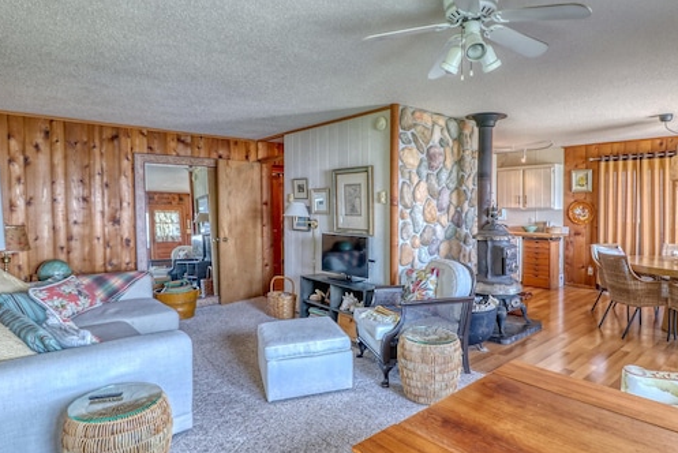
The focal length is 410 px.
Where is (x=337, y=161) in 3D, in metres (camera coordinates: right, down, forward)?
(0.00, -0.77, 4.82)

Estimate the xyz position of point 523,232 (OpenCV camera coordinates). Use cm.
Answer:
(325, 11, 688)

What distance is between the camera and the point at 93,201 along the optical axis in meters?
5.16

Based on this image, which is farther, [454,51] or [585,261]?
[585,261]

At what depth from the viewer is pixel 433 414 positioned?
1.23m

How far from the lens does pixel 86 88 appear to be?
366 cm

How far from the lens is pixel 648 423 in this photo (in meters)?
1.12

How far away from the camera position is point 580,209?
6506mm

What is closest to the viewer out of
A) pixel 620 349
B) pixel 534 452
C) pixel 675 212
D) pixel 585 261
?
pixel 534 452

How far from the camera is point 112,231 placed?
5270 millimetres

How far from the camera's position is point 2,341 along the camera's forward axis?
216 cm

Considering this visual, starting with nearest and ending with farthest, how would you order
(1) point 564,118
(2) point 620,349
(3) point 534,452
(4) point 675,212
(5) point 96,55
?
1. (3) point 534,452
2. (5) point 96,55
3. (2) point 620,349
4. (1) point 564,118
5. (4) point 675,212

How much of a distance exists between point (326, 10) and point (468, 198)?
128 inches

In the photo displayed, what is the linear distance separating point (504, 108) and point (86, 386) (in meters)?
4.05

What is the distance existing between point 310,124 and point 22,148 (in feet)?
10.2

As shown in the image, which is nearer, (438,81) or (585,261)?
(438,81)

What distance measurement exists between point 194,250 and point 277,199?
1.45 meters

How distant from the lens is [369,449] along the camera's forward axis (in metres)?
1.07

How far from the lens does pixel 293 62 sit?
2892mm

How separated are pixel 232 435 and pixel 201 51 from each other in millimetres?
2423

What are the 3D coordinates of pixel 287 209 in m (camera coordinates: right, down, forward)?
(-0.64, -0.22, 5.23)

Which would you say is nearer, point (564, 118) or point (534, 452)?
point (534, 452)

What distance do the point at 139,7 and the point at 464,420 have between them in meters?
2.41
